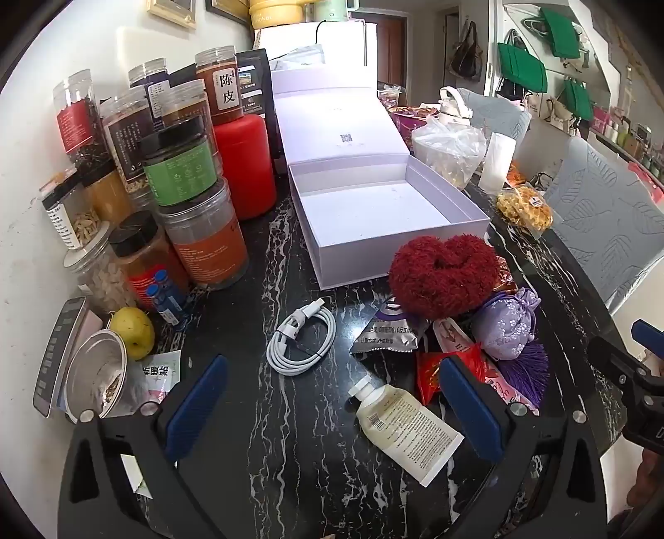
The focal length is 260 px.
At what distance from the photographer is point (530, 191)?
334 millimetres

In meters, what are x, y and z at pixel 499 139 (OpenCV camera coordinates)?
(0.324, -0.272, 0.354)

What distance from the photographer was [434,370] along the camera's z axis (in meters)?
0.182

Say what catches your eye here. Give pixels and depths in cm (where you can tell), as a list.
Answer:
- coiled white cable [300,341]
- black marble table [290,476]: 15.1 cm
- cream tube [409,431]: 16.1 cm

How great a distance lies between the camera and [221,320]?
253mm

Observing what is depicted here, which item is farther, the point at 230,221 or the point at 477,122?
the point at 477,122

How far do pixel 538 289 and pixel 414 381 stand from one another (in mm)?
231

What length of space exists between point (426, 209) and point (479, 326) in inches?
9.00

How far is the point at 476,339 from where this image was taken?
215mm

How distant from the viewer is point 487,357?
0.676ft

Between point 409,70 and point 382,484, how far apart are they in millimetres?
4154

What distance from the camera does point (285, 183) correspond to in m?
0.458

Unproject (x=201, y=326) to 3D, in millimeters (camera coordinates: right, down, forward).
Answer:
(-140, 49, 248)

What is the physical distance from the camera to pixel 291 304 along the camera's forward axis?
0.265 m

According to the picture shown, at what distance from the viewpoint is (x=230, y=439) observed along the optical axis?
0.557 ft

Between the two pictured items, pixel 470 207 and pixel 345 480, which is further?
pixel 470 207

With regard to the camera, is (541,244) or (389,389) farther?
(541,244)

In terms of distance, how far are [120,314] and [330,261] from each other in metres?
0.228
